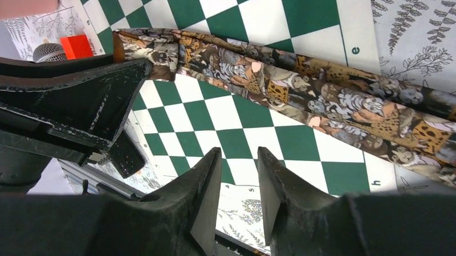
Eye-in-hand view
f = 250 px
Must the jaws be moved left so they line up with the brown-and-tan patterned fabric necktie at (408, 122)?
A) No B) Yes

A)

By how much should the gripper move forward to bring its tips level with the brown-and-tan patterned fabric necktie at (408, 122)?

12 mm.

